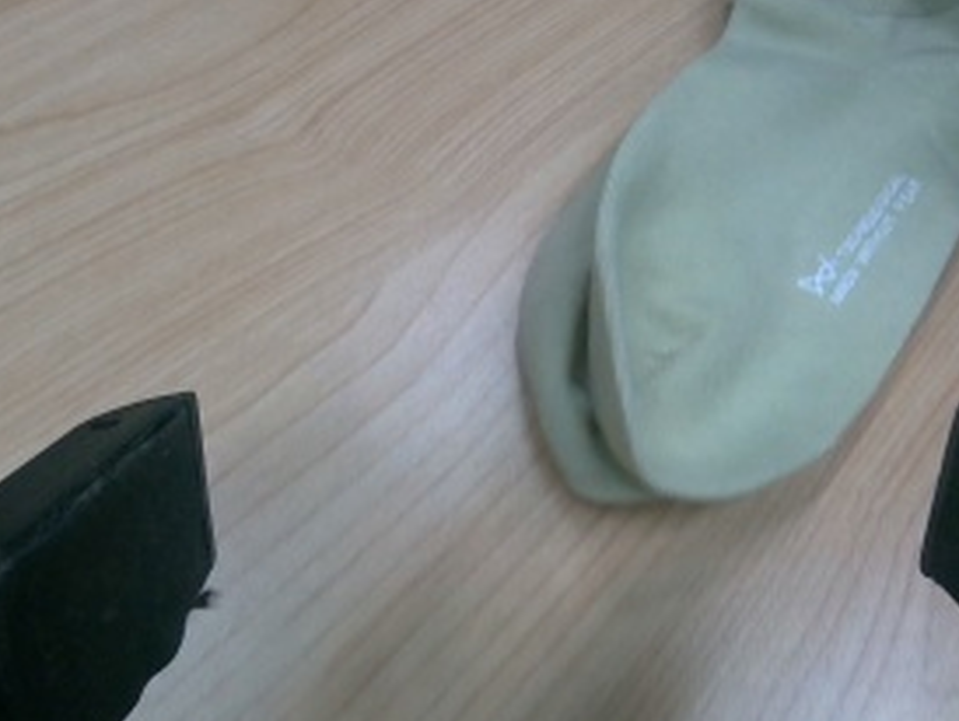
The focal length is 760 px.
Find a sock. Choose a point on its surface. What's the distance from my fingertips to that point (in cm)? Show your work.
Where the fingertips would meet: pixel (561, 453), depth: about 11.4 cm
Sock: pixel (810, 159), depth: about 18.4 cm
Ahead = object depth - fingertip depth = 18.4 - 11.4 = 7.0 cm
Right of the fingertips: about 6.6 cm
Down from the fingertips: about -6.7 cm
Distance = sqrt(ahead^2 + right^2 + down^2) = sqrt(7.0^2 + 6.6^2 + (-6.7)^2) = 11.7 cm
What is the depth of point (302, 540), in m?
0.137
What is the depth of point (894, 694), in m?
0.131
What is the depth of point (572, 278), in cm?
15.5
